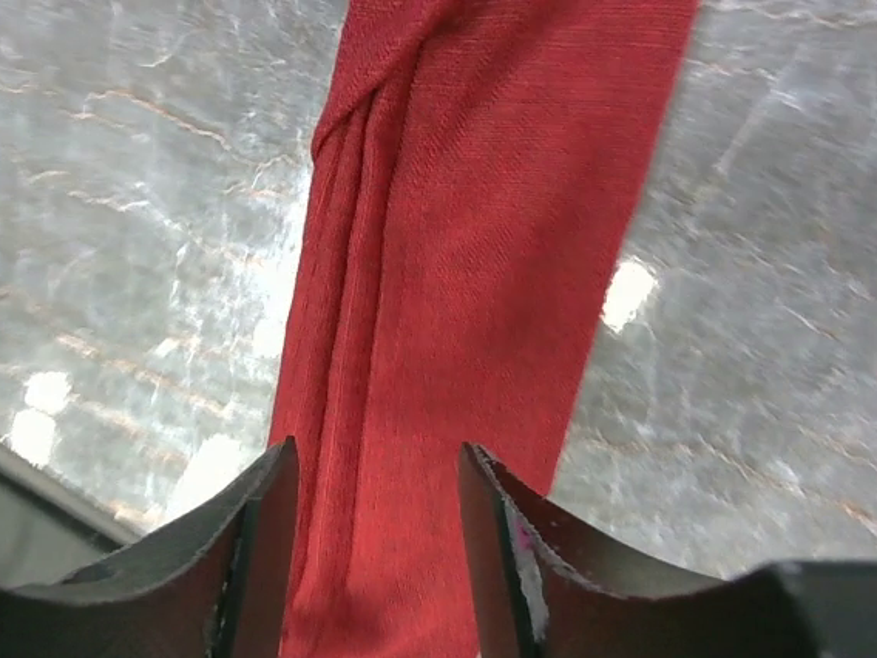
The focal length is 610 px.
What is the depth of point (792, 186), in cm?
15.5
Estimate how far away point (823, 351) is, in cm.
16.7
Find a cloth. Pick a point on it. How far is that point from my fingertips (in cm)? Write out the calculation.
Where the fingertips would meet: pixel (377, 456), depth ~ 14.9 cm
Cloth: pixel (485, 135), depth ~ 16.5 cm
Ahead = object depth - fingertip depth = 16.5 - 14.9 = 1.6 cm
Right of the fingertips ~ 3.0 cm
Down from the fingertips ~ -8.6 cm
Straight-line distance = sqrt(ahead**2 + right**2 + down**2) = sqrt(1.6**2 + 3.0**2 + (-8.6)**2) = 9.2 cm
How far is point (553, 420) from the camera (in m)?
0.191
